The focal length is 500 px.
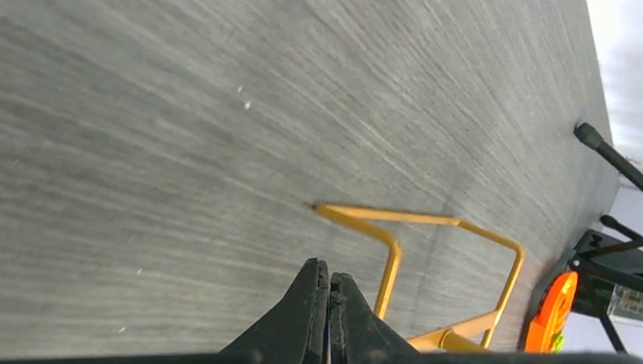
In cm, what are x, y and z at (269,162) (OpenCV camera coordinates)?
(-1.9, -0.7, 18.9)

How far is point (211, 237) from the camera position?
0.177m

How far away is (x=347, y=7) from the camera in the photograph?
199 millimetres

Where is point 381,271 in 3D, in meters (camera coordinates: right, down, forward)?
(0.034, 0.050, 0.277)

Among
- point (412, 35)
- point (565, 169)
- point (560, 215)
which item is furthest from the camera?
point (560, 215)

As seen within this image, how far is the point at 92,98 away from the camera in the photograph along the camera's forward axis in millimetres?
134

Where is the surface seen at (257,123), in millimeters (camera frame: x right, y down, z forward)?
(-22, -20, 179)

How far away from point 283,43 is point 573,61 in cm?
35.8

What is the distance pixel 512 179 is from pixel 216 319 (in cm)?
29.5

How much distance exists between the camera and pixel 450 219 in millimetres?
328

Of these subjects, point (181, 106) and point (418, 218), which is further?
point (418, 218)

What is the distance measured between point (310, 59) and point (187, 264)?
87 millimetres

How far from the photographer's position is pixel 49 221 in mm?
133

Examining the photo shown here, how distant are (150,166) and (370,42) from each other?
0.364 feet

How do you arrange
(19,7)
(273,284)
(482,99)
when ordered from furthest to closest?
(482,99) → (273,284) → (19,7)

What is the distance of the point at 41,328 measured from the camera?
138mm

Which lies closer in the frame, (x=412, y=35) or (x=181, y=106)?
(x=181, y=106)

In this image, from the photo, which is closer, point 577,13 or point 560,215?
point 577,13

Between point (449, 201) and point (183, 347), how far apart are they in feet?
0.651

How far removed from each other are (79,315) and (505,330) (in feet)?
1.570

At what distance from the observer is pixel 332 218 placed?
0.225 metres

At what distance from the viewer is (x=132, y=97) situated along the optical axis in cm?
14.2

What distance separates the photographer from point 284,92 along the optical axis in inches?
7.29
